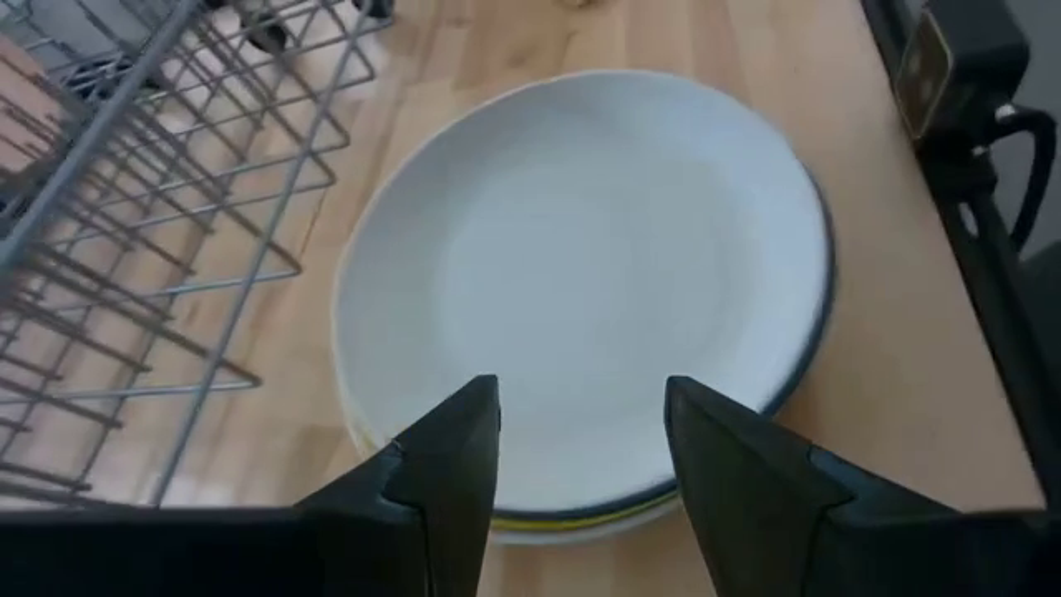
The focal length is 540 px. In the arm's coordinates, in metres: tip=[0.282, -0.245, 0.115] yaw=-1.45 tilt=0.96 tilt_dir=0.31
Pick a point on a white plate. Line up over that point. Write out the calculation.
White plate: pixel (591, 249)
Spot straight below the gripper: (626, 479)
Error right in the picture ≈ -0.007 m
Error up in the picture ≈ 0.100 m
Picture right, in the arm's axes = (cos(yaw), sin(yaw)) = (cos(-1.45), sin(-1.45)) = (0.121, -0.993)
Picture up, in the arm's axes = (-sin(yaw), cos(yaw)) = (0.993, 0.121)
Move = error right * picture right + error up * picture up = -0.007 * (0.121, -0.993) + 0.100 * (0.993, 0.121) = (0.098, 0.019) m
New position = tip + move = (0.282, -0.245) + (0.098, 0.019) = (0.380, -0.226) m
Length of the move = sqrt(0.098^2 + 0.019^2) = 0.100 m
Lined up already (within 0.02 m)? 0.100 >= 0.02, so no
